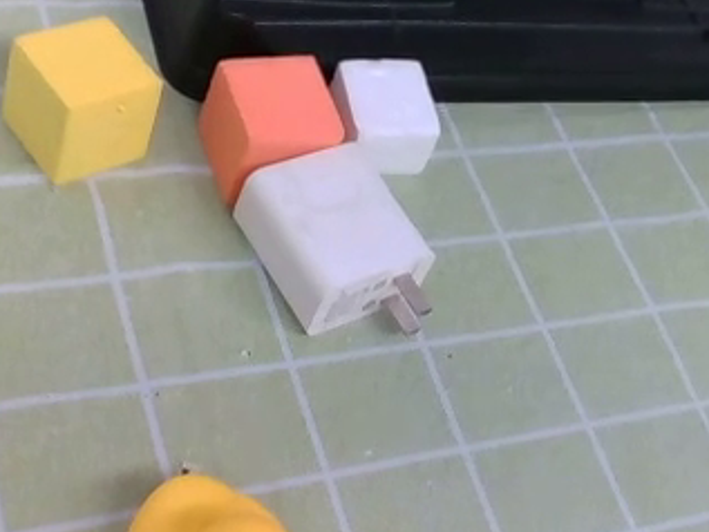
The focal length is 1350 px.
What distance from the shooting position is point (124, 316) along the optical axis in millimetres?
437

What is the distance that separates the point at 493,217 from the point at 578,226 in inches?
1.40

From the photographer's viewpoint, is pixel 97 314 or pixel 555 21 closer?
pixel 97 314

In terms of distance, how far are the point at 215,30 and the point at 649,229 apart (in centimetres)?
18.4

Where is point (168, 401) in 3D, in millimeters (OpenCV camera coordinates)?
(-57, 41, 422)

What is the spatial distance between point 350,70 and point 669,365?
0.158 m

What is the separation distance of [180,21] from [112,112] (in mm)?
61

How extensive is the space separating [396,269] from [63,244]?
0.108 metres

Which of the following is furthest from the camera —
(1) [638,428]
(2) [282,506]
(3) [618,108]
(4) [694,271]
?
(3) [618,108]

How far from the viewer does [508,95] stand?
0.540 meters

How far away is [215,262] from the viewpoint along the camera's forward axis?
18.06 inches

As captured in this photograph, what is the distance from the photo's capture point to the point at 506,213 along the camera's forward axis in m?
0.508

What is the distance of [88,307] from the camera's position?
1.428 feet

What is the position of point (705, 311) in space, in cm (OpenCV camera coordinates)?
(13.3, 1.8, 50.6)

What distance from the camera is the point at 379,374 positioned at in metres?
0.449

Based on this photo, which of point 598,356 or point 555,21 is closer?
point 598,356

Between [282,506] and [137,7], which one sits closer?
[282,506]

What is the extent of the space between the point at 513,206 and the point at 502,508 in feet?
0.421

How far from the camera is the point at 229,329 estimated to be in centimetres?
44.4

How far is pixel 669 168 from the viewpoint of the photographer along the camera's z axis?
548 millimetres

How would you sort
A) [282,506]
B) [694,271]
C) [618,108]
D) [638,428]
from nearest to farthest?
1. [282,506]
2. [638,428]
3. [694,271]
4. [618,108]

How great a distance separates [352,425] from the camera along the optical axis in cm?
43.5

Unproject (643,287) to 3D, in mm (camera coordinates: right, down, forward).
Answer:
(109, 8, 505)
